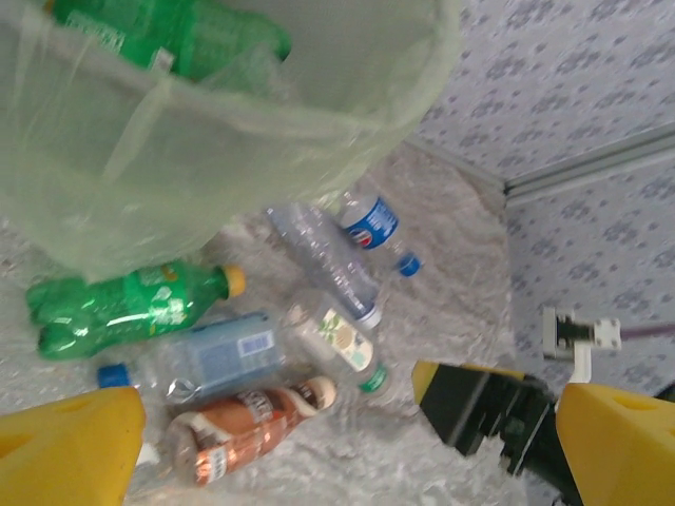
In the picture, would the blue-capped bottle @ (366, 216) be moved right or left to get to the brown bottle @ (214, 440)?
left

In terms of distance from the camera, is the green bottle @ (85, 318) closer or farther than the blue-capped bottle @ (366, 216)?
closer

Hey, how would you shift the brown bottle @ (214, 440) so it ends up where the green bottle @ (85, 318) is? Use the camera's left/right, up/down and forward/back. I need it in metres.
0.081 m to the left / 0.099 m up / 0.032 m back

Which direction in the image, down or up, should the green bottle @ (85, 318) be moved toward the blue-capped bottle @ (366, 216)?
up

